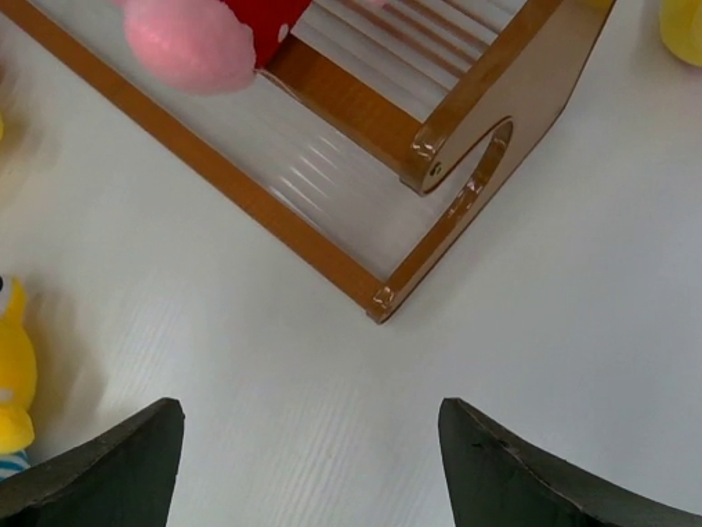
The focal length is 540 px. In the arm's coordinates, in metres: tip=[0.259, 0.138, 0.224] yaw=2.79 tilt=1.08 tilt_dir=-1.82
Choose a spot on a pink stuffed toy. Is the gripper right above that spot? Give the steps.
Pink stuffed toy: pixel (205, 46)
Where the gripper would land: (369, 428)
Offset right in the image ≈ -0.035 m
Offset up in the image ≈ 0.116 m
Image right, in the arm's axes = (cos(yaw), sin(yaw)) = (cos(2.79), sin(2.79)) = (-0.939, 0.344)
Image up, in the arm's axes = (-sin(yaw), cos(yaw)) = (-0.344, -0.939)
Move = offset right × image right + offset up × image up = -0.035 × (-0.939, 0.344) + 0.116 × (-0.344, -0.939) = (-0.007, -0.121) m
Target = tip + move = (0.259, 0.138) + (-0.007, -0.121) = (0.252, 0.017) m
Length of the move = √((-0.007)² + (-0.121)²) = 0.121 m
Lined up (within 0.02 m)? 0.121 ≥ 0.02, so no
